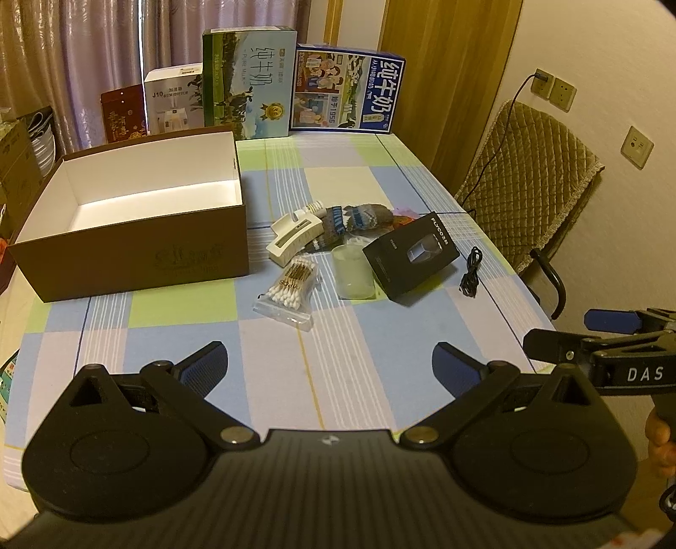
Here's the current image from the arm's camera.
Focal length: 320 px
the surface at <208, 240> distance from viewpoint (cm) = 34.9
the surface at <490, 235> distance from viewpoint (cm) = 98.0
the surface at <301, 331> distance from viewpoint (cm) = 36.5
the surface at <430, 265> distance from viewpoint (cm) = 40.6
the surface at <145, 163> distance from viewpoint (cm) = 46.5
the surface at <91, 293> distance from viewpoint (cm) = 34.2
